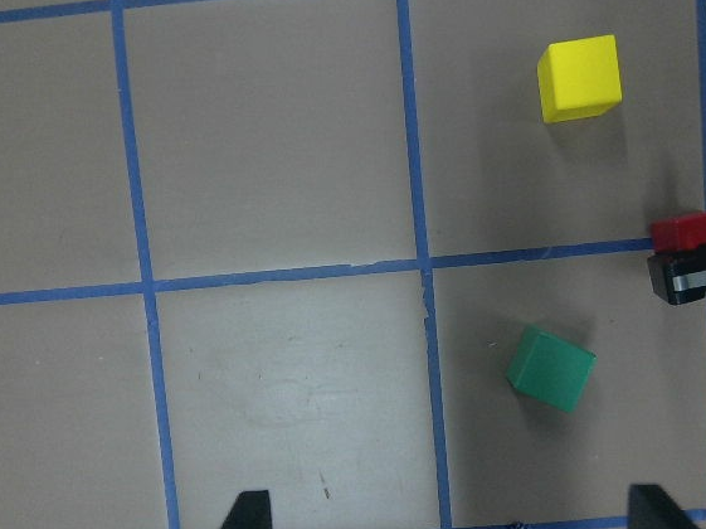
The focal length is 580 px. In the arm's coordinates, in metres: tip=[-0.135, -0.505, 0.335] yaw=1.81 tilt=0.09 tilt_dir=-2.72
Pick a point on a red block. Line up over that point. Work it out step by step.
Red block: at (686, 232)
Spot straight below the gripper: (424, 347)
Gap right in the picture ~ 0.198 m
Gap up in the picture ~ 0.091 m
Picture right, in the arm's axes = (cos(yaw), sin(yaw)) = (cos(1.81), sin(1.81)) = (-0.237, 0.972)
Picture up, in the arm's axes = (-sin(yaw), cos(yaw)) = (-0.972, -0.237)
Move = gap right * picture right + gap up * picture up = 0.198 * (-0.237, 0.972) + 0.091 * (-0.972, -0.237) = (-0.135, 0.171) m
Goal = tip + move = (-0.135, -0.505) + (-0.135, 0.171) = (-0.270, -0.334) m
Distance to move = sqrt((-0.135)**2 + 0.171**2) = 0.218 m
Lined up before moving (within 0.02 m)? 0.218 >= 0.02, so no
